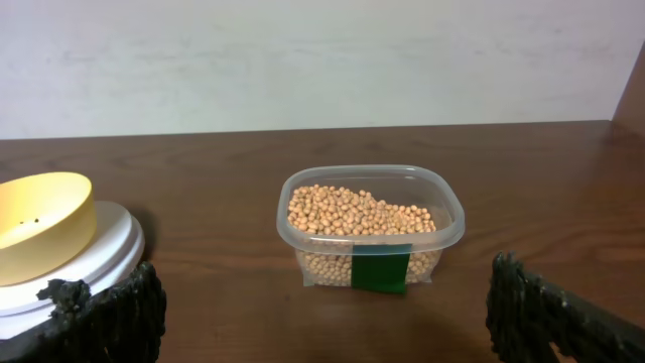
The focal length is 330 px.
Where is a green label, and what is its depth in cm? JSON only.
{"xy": [379, 266], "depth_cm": 26.5}
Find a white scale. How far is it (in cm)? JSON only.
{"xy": [104, 263], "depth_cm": 28.4}
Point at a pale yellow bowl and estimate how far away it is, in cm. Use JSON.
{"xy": [58, 200], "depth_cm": 32.2}
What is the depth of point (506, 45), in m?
0.533
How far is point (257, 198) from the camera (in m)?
0.430
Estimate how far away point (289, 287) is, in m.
0.302
